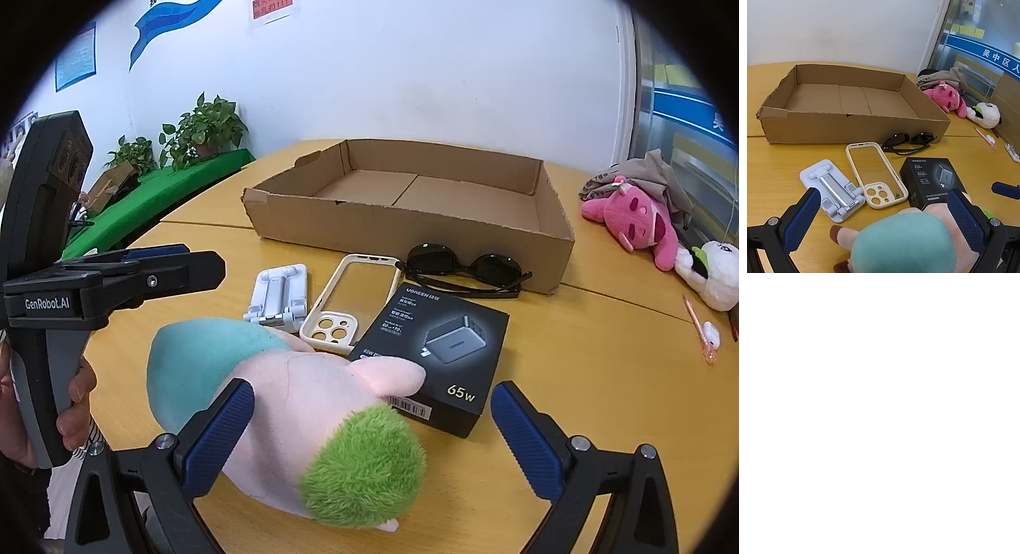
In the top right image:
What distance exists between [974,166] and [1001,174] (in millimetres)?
136

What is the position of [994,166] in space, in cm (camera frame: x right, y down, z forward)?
(37.8, 9.7, 41.2)

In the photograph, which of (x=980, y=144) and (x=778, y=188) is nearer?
(x=778, y=188)

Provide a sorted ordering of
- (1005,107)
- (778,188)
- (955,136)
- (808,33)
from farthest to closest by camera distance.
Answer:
(808,33)
(1005,107)
(955,136)
(778,188)

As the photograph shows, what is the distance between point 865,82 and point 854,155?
399 millimetres

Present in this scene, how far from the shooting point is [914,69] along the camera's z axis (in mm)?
1113

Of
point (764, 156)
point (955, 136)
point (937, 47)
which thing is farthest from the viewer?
point (937, 47)

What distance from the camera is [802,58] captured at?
2.693 ft

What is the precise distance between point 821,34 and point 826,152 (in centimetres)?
88.1

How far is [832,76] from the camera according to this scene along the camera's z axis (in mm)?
535

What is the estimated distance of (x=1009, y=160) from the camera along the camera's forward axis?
1.577 ft

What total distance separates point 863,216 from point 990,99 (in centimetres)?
86.6

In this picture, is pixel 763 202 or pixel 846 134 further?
pixel 846 134

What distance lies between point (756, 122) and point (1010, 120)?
3.357 feet

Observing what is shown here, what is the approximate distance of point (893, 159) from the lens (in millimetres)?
326

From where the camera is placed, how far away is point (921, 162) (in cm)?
25.5

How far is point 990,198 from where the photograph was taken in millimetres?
294

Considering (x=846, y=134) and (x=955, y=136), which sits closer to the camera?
(x=846, y=134)

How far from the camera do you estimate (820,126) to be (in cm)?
27.7

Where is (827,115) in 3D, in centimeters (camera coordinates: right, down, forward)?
(-10.1, -3.8, 26.3)

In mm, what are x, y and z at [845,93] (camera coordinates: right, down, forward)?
(-134, -153, 516)

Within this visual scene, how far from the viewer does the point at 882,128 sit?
12.71 inches

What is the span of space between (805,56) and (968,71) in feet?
3.548
